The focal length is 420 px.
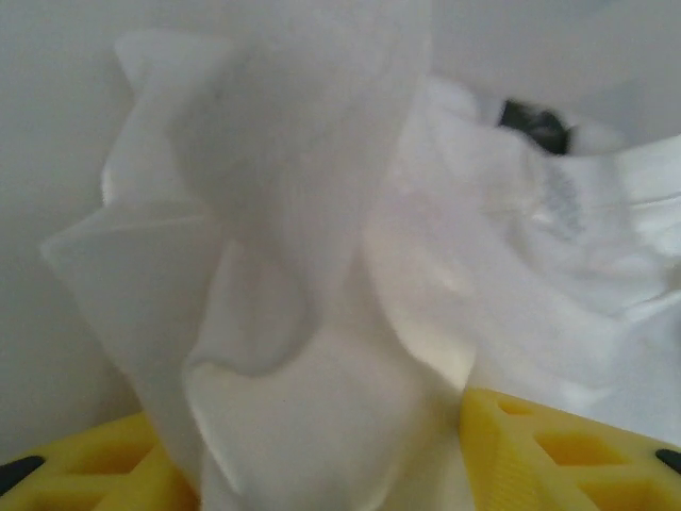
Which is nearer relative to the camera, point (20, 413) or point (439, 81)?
point (20, 413)

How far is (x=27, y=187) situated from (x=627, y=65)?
0.295 m

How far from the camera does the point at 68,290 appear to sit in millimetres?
81

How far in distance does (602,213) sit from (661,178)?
0.123ft

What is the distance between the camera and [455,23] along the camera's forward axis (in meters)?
0.150

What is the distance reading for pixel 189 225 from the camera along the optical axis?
3.58 inches

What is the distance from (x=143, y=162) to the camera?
0.089 meters

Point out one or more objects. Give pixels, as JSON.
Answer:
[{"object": "t-shirt", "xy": [309, 277]}]

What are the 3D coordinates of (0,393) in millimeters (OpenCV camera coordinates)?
(-61, 25, 75)

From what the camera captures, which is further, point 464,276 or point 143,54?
point 464,276

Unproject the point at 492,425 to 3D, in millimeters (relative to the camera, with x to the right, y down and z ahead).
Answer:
(27, 31, 75)

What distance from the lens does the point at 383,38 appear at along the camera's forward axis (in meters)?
0.125

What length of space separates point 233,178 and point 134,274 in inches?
1.15

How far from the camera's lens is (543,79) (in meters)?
0.185

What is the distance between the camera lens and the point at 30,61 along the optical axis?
77mm

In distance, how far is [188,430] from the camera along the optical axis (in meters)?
0.073
